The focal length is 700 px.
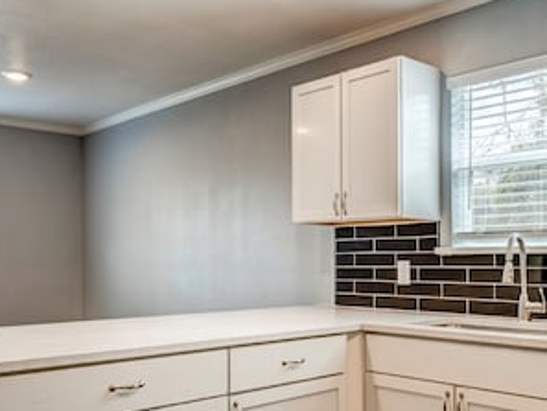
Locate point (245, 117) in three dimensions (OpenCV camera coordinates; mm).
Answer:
(-176, -587, 4608)

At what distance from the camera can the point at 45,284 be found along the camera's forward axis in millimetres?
6293

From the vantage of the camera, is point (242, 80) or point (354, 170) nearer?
point (354, 170)

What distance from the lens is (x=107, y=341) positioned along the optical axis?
2.32 metres

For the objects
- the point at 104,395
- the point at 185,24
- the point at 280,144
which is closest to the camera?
the point at 104,395

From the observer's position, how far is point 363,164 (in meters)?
3.22

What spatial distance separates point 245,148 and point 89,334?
2.28m

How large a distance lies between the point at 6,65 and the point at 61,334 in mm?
2509

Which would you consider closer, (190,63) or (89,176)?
(190,63)

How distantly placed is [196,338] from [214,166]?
8.43 ft

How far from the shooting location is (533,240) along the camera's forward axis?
9.47 feet

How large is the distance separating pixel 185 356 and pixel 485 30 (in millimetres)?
1954

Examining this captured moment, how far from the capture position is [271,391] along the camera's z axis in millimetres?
2573

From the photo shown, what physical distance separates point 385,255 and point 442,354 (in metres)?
1.03

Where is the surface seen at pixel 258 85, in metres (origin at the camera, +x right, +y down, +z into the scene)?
(-0.09, -0.78, 4.50)

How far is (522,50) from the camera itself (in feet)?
9.60

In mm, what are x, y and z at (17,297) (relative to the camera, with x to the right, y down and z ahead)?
(-2121, 756, 6134)

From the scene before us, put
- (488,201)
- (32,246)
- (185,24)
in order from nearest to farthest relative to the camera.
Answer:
(488,201)
(185,24)
(32,246)

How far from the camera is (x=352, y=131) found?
3.28m

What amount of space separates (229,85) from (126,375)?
9.42 feet

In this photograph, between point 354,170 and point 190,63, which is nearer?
point 354,170

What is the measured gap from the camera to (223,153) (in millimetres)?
4792

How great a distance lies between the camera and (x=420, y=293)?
3350 millimetres
